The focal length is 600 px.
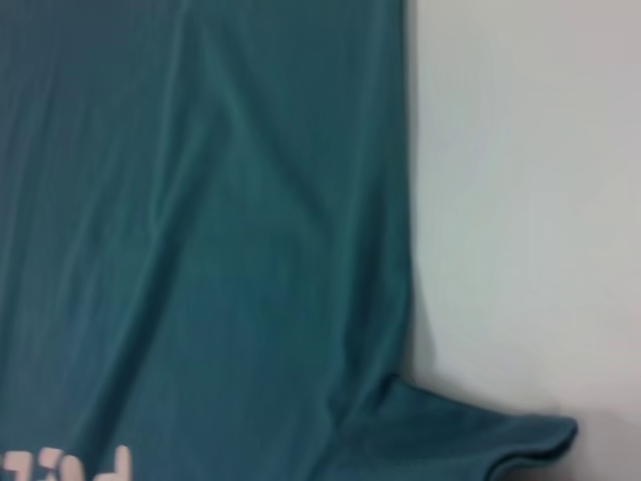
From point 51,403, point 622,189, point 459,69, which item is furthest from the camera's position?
point 51,403

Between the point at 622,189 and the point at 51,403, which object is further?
the point at 51,403

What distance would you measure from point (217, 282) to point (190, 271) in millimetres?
24

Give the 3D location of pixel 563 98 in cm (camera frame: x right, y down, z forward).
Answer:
(10.6, -6.5, 27.2)

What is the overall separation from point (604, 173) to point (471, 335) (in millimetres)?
86

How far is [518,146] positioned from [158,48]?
307 millimetres

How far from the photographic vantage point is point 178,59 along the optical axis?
45.0 centimetres

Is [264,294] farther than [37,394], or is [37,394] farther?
[37,394]

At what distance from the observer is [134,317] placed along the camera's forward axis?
37.9cm

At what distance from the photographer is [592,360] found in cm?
23.4

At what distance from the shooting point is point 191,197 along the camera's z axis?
1.276ft

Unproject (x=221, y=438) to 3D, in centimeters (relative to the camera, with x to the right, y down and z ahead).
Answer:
(-5.4, 10.2, 31.9)

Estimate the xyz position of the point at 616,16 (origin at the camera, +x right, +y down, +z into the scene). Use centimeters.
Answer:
(12.9, -10.1, 27.1)

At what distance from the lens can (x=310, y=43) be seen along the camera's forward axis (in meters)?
0.371

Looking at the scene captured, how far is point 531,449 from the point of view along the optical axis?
227 mm

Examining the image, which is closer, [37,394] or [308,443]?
[308,443]

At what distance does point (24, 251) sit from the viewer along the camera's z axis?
485mm

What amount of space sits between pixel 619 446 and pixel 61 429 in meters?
0.332

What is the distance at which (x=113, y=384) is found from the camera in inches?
14.59

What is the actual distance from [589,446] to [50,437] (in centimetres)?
33.2

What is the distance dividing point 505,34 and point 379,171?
0.090 metres

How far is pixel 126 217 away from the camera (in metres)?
0.423

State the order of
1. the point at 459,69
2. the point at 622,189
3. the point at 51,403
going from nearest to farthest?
the point at 622,189 < the point at 459,69 < the point at 51,403
